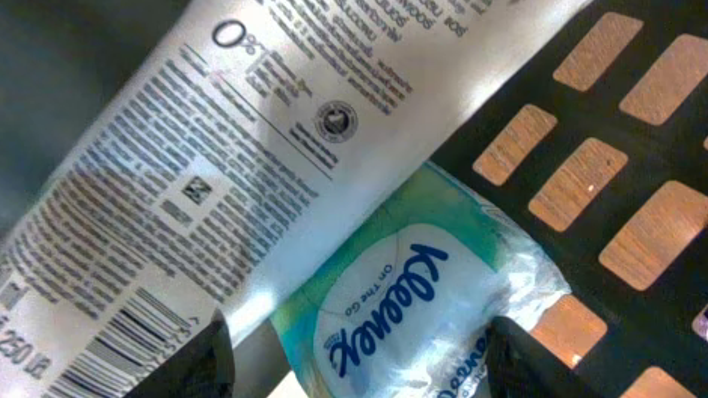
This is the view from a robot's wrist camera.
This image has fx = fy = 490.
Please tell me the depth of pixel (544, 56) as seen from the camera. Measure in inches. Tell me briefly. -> Along the camera's viewing axis, pixel (544, 56) is 5.9 in out.
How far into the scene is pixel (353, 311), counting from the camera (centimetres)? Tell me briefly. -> The depth of pixel (353, 311) is 9.6 cm.
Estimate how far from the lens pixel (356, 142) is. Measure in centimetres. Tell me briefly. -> The depth of pixel (356, 142) is 9.4 cm.
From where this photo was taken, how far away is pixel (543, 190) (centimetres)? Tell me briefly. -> From the lens, pixel (543, 190) is about 13.4 cm away.
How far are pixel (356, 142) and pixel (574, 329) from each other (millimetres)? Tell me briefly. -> The Euclidean distance from pixel (356, 142) to pixel (574, 329) measures 70 mm.
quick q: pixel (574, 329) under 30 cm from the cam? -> yes
